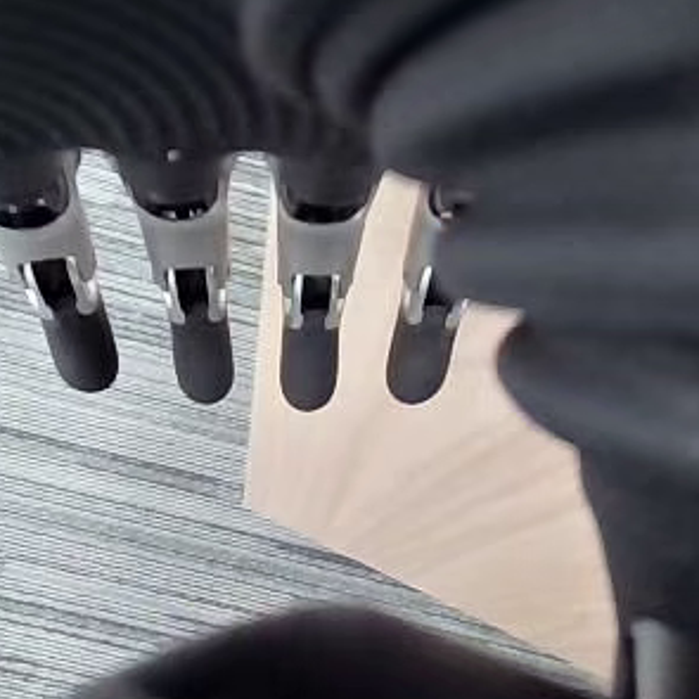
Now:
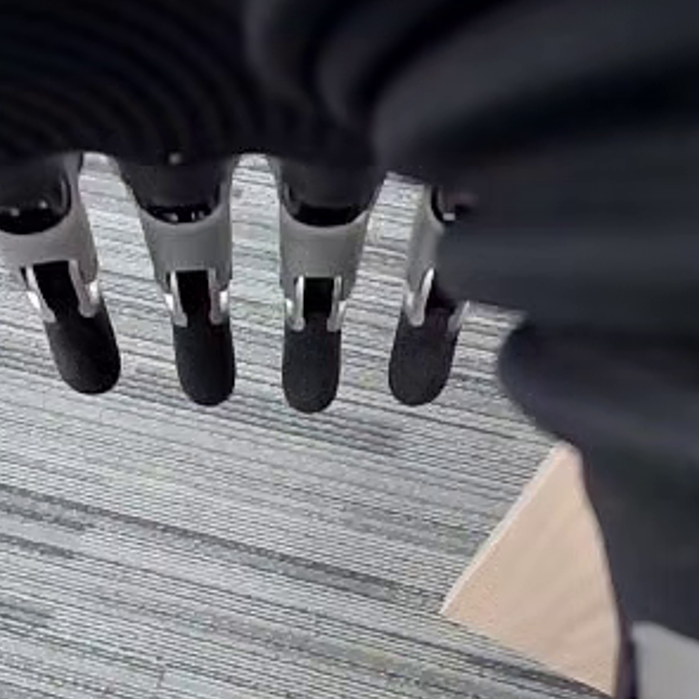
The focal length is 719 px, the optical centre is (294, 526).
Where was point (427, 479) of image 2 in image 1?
[251, 382]
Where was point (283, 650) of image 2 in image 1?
[114, 541]
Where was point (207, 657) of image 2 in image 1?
[44, 549]
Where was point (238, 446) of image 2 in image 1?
hidden
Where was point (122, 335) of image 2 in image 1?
out of view
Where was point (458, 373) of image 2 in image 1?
hidden
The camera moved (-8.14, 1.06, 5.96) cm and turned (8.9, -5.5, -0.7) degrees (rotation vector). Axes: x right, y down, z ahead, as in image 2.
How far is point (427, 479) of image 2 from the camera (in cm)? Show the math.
Match in image 1: (251, 382)
Lens distortion: small
With the camera's turn undone = (251, 382) rotated by (-8.9, 5.5, 0.7) degrees = (321, 496)
Parallax in x = 321 − 427 = -106 px
Pixels from centre = 321 − 294 = 27 px
Depth = (focal length × move right − pixels from centre × move ahead) ÷ parallax = (719 × (-8.14) − 27 × 5.96) ÷ (-106) = (-5852.66 − 160.92) ÷ (-106) = -6013.58 ÷ (-106) = 56.7 cm
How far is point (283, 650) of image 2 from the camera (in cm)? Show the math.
Match in image 1: (114, 541)
Lens distortion: small
With the camera's turn undone = (114, 541) rotated by (-8.9, 5.5, 0.7) degrees = (183, 651)
Parallax in x = 183 − 283 = -100 px
Pixels from centre = 183 − 294 = -111 px
Depth = (focal length × move right − pixels from centre × move ahead) ÷ parallax = (719 × (-8.14) − (-111) × 5.96) ÷ (-100) = (-5852.66 − (-661.56)) ÷ (-100) = -5191.1 ÷ (-100) = 51.9 cm
